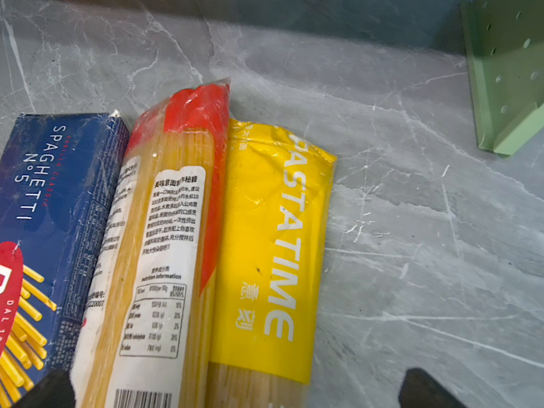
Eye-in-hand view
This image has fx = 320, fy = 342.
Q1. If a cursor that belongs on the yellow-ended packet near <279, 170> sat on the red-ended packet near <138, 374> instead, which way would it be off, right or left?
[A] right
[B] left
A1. B

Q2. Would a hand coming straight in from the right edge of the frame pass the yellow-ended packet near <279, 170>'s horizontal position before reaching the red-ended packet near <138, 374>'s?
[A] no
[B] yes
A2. B

